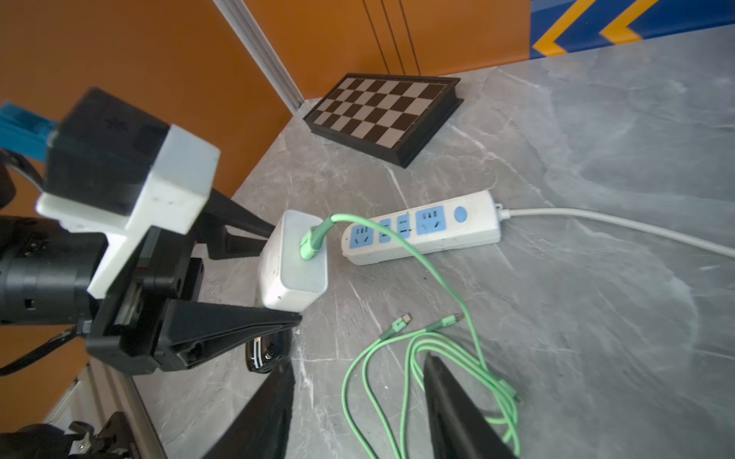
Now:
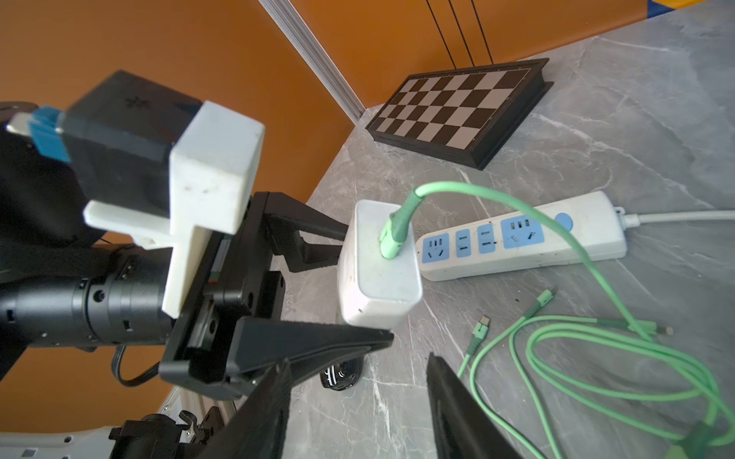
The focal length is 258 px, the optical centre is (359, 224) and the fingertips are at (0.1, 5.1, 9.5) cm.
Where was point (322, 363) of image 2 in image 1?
[242, 338]
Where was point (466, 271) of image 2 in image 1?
[386, 255]
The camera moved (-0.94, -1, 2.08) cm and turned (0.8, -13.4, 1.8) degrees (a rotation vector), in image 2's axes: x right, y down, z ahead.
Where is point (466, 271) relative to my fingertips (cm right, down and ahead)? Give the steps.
In image 1: (386, 255)
Lens distortion: small
Without the rotation = (386, 255) rotated by (-0.8, 13.4, -1.8) degrees = (451, 259)
Disparity in x = 451 − 466 = -15 px
Pixels from centre = 451 − 359 = 92 px
Depth = (focal length × move right − pixels from centre × move ahead) / disparity = (258 × (-0.94) − 92 × 2.08) / (-15) = (-242.52 − 191.36) / (-15) = -433.88 / (-15) = 28.9 cm
Right of the camera ≈ 11.9 cm
Down from the camera ≈ 5.0 cm
Offset = (right, down, depth) − fingertips = (11.9, 5.0, 28.9) − (0.1, 5.1, 9.5) = (11.8, -0.1, 19.4) cm
Would the fingertips close on that exact spot? no
